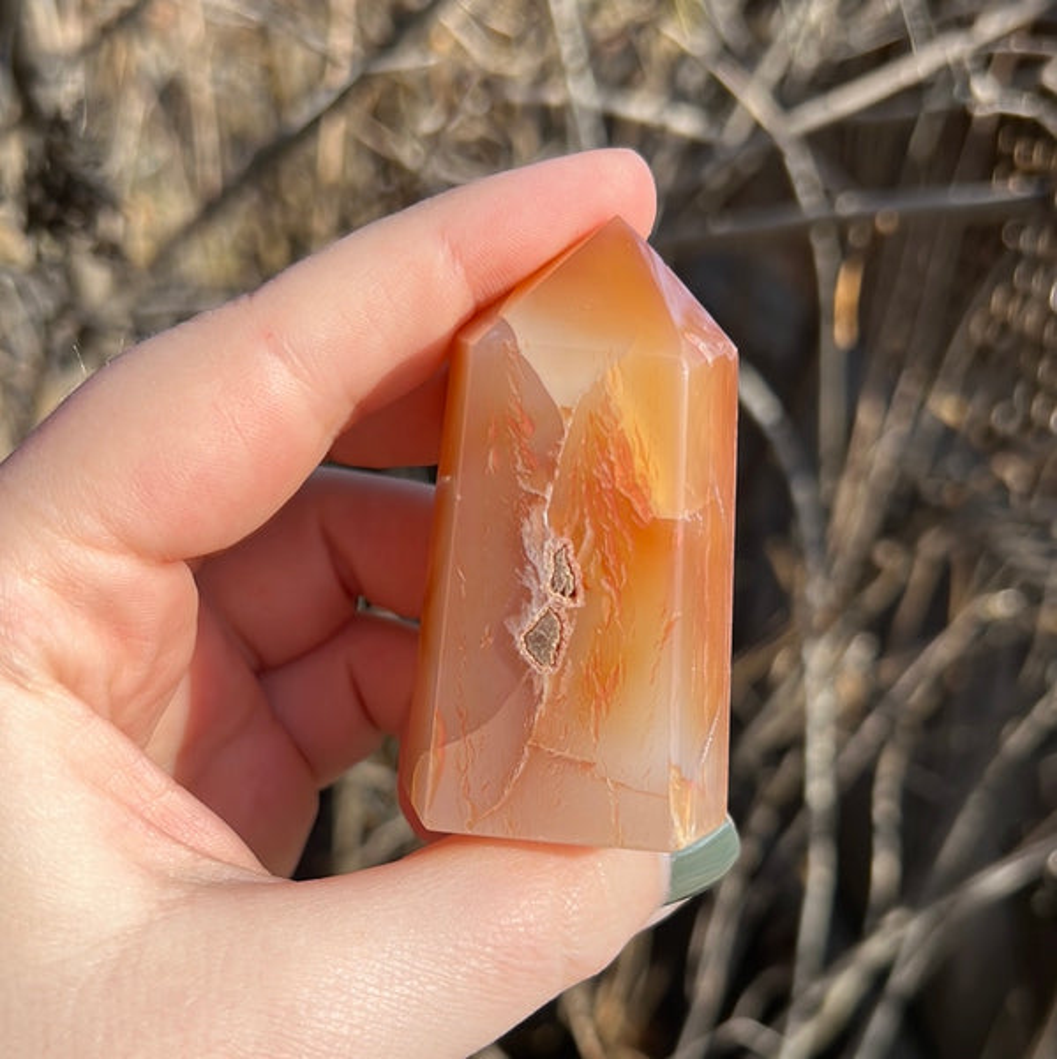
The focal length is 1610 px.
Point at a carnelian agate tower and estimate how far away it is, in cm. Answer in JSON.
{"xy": [581, 563], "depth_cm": 18.3}
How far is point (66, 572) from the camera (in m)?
0.191
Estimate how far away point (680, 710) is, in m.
0.183
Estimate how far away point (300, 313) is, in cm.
20.1
